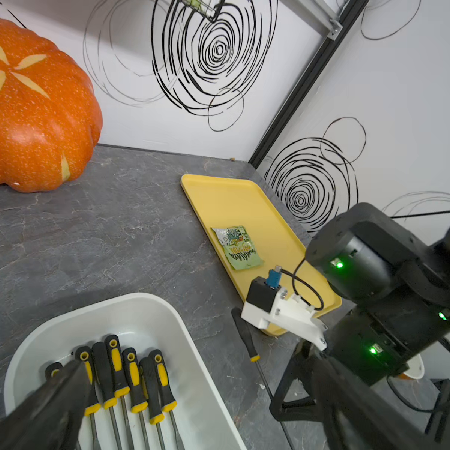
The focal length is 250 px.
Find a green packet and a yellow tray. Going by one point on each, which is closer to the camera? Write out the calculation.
Green packet: at (241, 254), depth ≈ 50.8 cm
Yellow tray: at (229, 202), depth ≈ 62.2 cm
Compare the depths: 50.8 < 62.2
Closer: green packet
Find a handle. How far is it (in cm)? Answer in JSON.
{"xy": [146, 363], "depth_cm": 28.9}
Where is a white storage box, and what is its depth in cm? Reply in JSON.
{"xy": [136, 316], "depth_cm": 30.9}
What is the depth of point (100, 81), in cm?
50.5
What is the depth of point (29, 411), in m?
0.067
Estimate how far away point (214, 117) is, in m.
0.704
